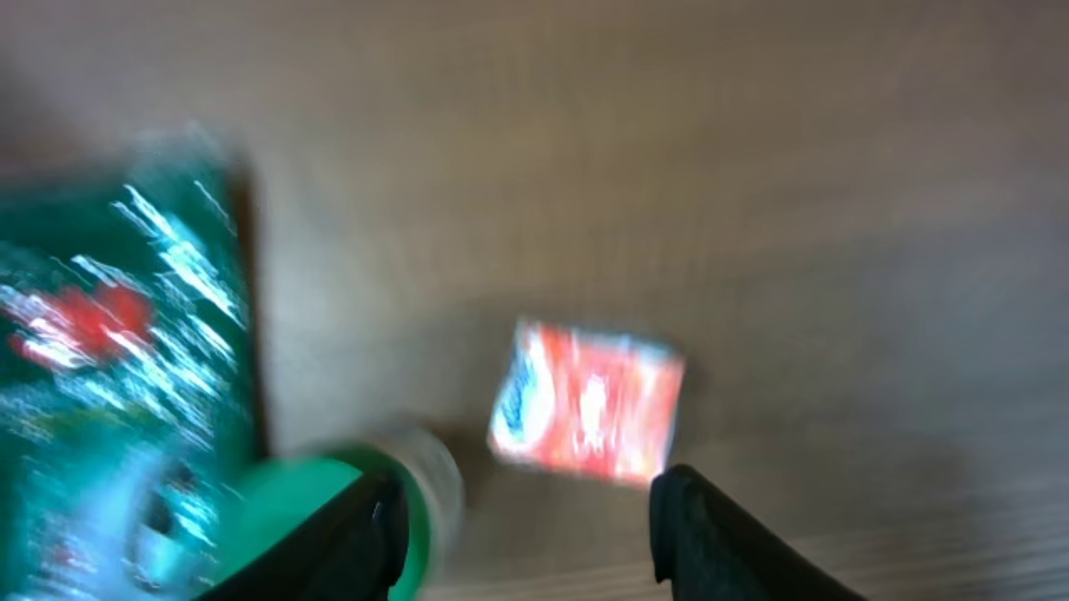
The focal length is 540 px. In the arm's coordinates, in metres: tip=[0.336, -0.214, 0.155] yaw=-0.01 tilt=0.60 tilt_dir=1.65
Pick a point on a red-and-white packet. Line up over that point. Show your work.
Red-and-white packet: pixel (588, 401)
Spot straight below the gripper: (553, 427)
Gap right in the picture ≈ 0.015 m
Gap up in the picture ≈ 0.011 m
Picture right, in the arm's axes = (cos(yaw), sin(yaw)) = (cos(-0.01), sin(-0.01)) = (1.000, -0.010)
Picture up, in the arm's axes = (-sin(yaw), cos(yaw)) = (0.010, 1.000)
Move = gap right × picture right + gap up × picture up = 0.015 × (1.000, -0.010) + 0.011 × (0.010, 1.000) = (0.015, 0.011) m
Goal = tip + move = (0.336, -0.214) + (0.015, 0.011) = (0.351, -0.203) m
Length of the move = √(0.015² + 0.011²) = 0.019 m
Lined up before the move (within 0.02 m)? 0.019 < 0.02, so yes
